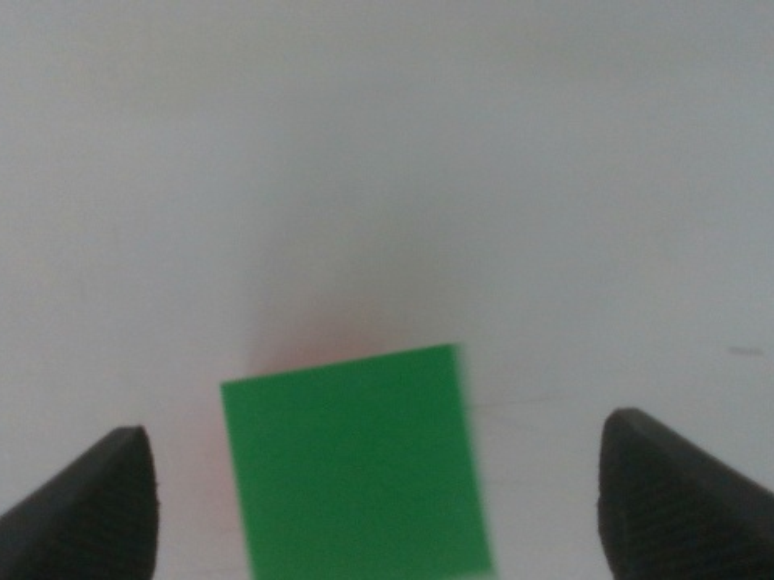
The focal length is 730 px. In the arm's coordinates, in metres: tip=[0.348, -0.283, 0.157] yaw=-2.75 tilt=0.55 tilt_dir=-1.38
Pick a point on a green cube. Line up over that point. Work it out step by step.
Green cube: at (353, 468)
Spot straight below the gripper: (376, 460)
Gap right in the image ≈ -0.004 m
Gap up in the image ≈ -0.001 m
Image right, in the arm's axes = (cos(yaw), sin(yaw)) = (cos(-2.75), sin(-2.75)) = (-0.924, -0.382)
Image up, in the arm's axes = (-sin(yaw), cos(yaw)) = (0.382, -0.924)
Move = gap right × image right + gap up × image up = -0.004 × (-0.924, -0.382) + (-0.001) × (0.382, -0.924) = (0.003, 0.002) m
Goal = tip + move = (0.348, -0.283) + (0.003, 0.002) = (0.351, -0.281) m
Distance to move = √(0.003² + 0.002²) = 0.004 m
Already lined up (within 0.02 m)? 0.004 < 0.02, so yes
